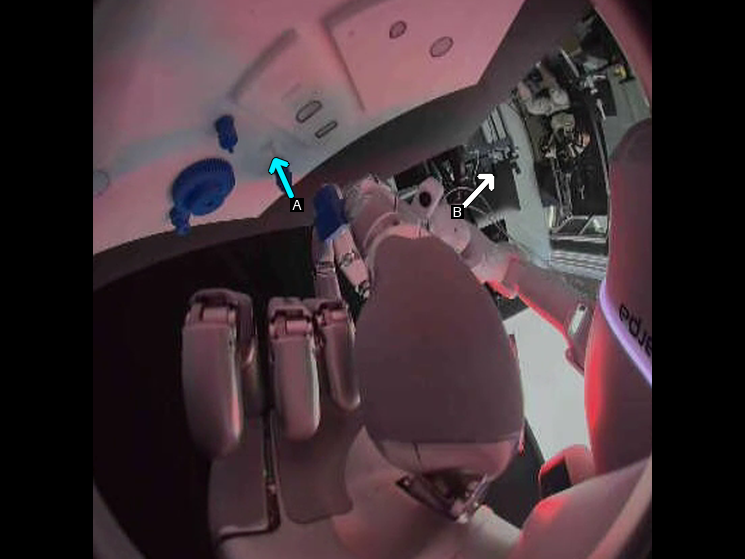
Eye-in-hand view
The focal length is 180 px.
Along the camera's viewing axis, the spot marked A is 16.9 centimeters out.
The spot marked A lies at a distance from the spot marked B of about 145.7 centimeters.
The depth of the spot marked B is 110.6 centimeters.
